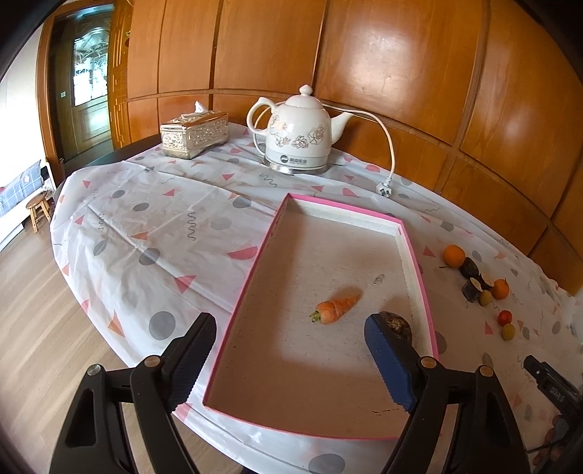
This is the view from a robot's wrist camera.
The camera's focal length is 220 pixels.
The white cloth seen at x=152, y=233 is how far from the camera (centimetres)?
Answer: 27.8 cm
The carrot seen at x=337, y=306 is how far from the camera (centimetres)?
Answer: 20.3 cm
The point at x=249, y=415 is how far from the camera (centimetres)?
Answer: 14.0 cm
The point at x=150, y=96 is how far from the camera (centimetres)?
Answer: 71.4 cm
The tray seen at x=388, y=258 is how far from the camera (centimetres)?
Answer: 29.2 cm
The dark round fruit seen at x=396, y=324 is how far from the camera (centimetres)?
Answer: 18.2 cm
